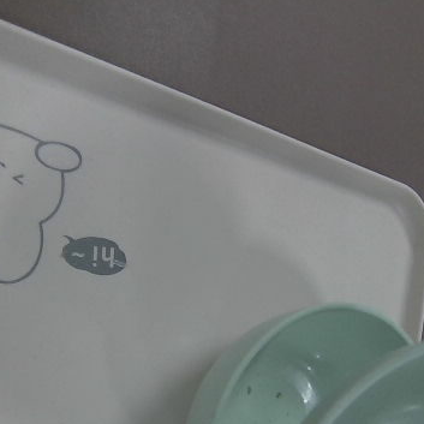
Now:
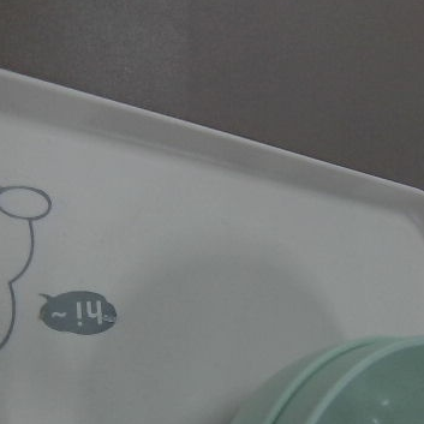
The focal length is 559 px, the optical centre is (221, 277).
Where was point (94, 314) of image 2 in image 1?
[107, 258]
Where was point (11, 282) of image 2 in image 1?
[41, 223]
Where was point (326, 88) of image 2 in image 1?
[333, 84]
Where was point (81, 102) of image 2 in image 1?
[115, 75]
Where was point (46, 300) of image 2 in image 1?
[68, 242]
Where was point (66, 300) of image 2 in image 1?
[85, 244]
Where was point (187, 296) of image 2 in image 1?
[188, 253]
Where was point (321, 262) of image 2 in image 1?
[308, 239]
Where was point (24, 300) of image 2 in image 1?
[51, 239]
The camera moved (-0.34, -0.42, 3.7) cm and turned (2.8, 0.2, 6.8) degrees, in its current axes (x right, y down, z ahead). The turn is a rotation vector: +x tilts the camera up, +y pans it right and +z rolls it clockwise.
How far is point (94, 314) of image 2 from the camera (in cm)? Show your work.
In image 1: (107, 258)
Lens distortion: small
Corrected for the turn = (107, 258) rotated by (-2.8, -0.2, -6.8) degrees = (105, 299)
Shift in y = 299 − 314 = -15 px
Pixels from centre = 299 − 277 = 22 px
Depth = (focal length × move down − pixels from centre × move ahead) / shift = (559 × (-0.42) − 22 × 3.7) / (-15) = (-234.78 − 81.4) / (-15) = -316.18 / (-15) = 21.1 cm
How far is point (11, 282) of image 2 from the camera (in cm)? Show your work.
In image 1: (41, 223)
Lens distortion: small
Corrected for the turn = (41, 223) rotated by (-2.8, -0.2, -6.8) degrees = (36, 272)
Shift in x = 36 − 11 = 25 px
Pixels from centre = 36 − 221 = -185 px
Depth = (focal length × move right − pixels from centre × move ahead) / shift = (559 × (-0.34) − (-185) × 3.7) / 25 = (-190.06 − (-684.5)) / 25 = 494.44 / 25 = 19.8 cm
